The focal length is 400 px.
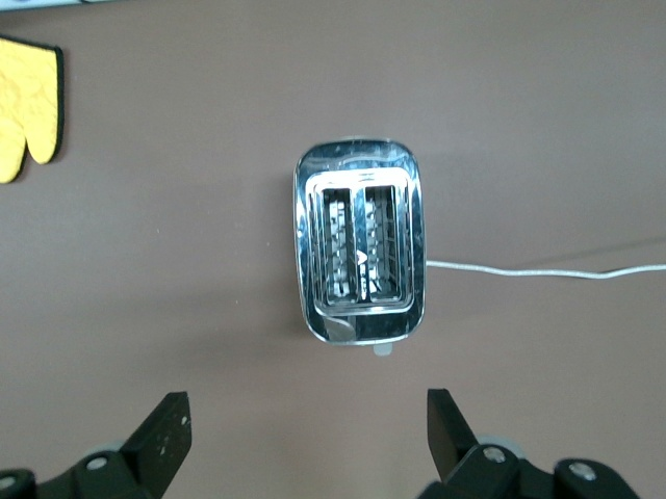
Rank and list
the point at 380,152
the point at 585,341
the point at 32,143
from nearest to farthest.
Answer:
1. the point at 380,152
2. the point at 32,143
3. the point at 585,341

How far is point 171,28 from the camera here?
2.088 ft

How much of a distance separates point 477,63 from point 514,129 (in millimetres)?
121

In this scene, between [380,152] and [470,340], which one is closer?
[380,152]

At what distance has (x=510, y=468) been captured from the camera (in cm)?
9.9

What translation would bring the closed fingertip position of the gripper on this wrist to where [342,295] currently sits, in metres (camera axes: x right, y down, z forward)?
(0.020, -0.005, 0.330)

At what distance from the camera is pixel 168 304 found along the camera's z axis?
66.5 centimetres

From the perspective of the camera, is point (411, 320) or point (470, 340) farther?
point (470, 340)

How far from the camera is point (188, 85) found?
25.26 inches

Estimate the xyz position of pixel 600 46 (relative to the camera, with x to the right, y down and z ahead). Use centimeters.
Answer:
(42.7, -33.0, 64.2)

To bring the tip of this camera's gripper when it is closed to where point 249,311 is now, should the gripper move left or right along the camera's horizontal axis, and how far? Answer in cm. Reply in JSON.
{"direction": "left", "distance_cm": 13.2}

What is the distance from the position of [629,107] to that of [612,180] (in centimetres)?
11.9

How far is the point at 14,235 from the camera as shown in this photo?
653 mm

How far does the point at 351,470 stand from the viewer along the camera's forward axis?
0.691m

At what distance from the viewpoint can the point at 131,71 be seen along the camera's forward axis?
0.639 m

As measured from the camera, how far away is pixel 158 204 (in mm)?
653

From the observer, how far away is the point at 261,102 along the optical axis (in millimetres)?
644

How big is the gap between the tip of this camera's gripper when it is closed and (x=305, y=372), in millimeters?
535

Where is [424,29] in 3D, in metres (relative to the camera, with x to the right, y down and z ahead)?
(0.141, -0.355, 0.639)

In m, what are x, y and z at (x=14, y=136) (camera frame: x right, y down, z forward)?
(-0.508, -0.181, 0.630)

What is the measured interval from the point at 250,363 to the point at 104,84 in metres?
0.511

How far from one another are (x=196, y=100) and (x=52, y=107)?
0.224 meters

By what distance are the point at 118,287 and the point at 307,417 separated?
0.384m

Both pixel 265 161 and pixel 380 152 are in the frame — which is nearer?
pixel 380 152

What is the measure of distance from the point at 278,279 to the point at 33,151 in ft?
1.437

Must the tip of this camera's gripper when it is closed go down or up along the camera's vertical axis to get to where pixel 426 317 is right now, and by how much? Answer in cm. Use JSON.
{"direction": "down", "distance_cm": 5.1}

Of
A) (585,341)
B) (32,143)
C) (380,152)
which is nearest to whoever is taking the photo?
(380,152)
